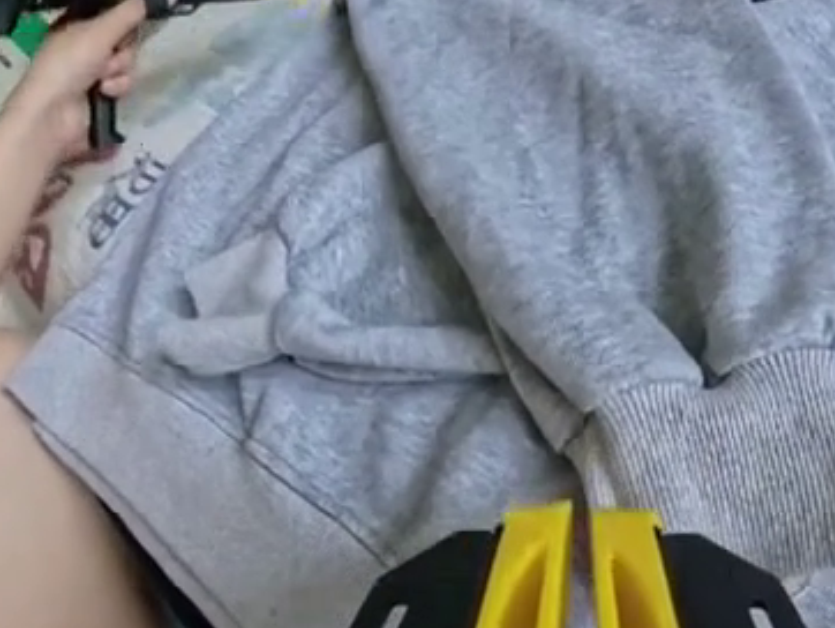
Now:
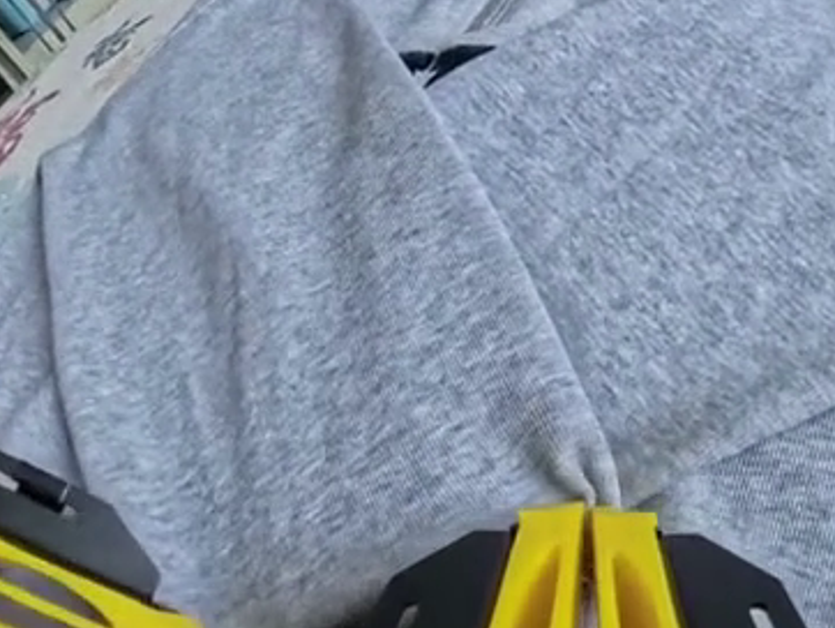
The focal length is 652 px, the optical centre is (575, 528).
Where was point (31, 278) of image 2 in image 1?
[330, 77]
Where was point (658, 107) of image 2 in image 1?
out of view
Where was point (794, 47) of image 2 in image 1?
out of view
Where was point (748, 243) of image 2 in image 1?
out of view
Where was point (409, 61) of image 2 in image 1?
out of view
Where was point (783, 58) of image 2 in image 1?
out of view
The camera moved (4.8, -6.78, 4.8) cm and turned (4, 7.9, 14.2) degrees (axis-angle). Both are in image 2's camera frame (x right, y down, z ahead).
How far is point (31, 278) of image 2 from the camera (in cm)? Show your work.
Same point in image 1: (330, 77)
Lens distortion: too large to triangulate
Depth by eye ≈ 27.1 cm
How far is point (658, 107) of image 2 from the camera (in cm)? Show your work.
Same point in image 1: out of view, so can't triangulate
Depth by eye ≈ 21.3 cm
